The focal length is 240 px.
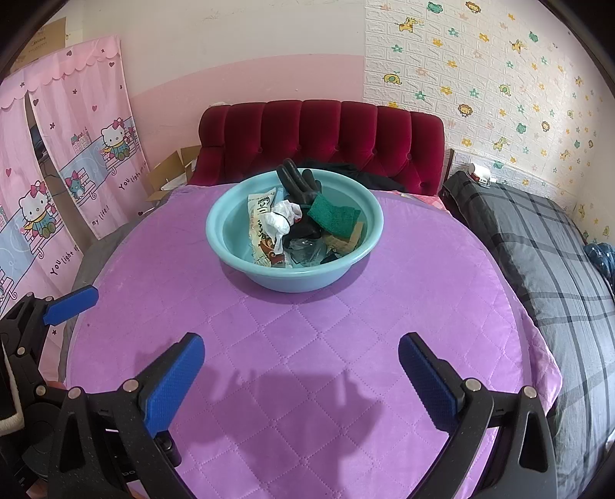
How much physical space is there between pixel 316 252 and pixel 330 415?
24.5 cm

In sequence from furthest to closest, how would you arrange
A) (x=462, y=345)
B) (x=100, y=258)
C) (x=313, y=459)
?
(x=100, y=258) > (x=462, y=345) > (x=313, y=459)

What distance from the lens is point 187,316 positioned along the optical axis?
1.091 ft

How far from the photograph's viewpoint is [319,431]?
0.227 meters

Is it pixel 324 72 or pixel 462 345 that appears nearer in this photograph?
pixel 462 345

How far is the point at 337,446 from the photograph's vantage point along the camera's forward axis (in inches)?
8.37

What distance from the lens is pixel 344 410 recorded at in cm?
24.2

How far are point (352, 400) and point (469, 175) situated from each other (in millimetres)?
1345

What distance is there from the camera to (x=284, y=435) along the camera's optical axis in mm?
226

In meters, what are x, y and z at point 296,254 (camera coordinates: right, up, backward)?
(-0.011, 0.020, -0.388)

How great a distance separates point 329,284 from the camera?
0.369 metres

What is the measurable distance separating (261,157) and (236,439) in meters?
1.122

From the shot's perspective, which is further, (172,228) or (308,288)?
(172,228)

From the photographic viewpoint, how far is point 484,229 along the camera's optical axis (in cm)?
82.8

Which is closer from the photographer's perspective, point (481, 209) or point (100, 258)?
point (100, 258)

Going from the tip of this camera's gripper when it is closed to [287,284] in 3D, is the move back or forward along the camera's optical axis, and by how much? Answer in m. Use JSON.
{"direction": "forward", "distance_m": 0.184}

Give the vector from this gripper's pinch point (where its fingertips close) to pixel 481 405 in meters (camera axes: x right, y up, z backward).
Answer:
(0.060, -0.011, 0.076)

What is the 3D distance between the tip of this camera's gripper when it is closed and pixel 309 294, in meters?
0.229

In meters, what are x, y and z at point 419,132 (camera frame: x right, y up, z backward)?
(0.551, 0.640, -0.896)

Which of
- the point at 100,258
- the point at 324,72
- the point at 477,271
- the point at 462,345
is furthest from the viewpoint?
the point at 324,72

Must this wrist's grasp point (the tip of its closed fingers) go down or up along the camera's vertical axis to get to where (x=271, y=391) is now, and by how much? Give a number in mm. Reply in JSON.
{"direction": "down", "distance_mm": 119}

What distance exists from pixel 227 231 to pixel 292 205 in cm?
11.9

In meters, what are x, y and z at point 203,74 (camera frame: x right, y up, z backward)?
(-0.542, 1.044, -0.877)

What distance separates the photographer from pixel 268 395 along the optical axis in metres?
0.260

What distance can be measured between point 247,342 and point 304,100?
1163 mm

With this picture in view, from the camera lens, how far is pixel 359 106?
0.910 meters

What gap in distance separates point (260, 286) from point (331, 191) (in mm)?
221
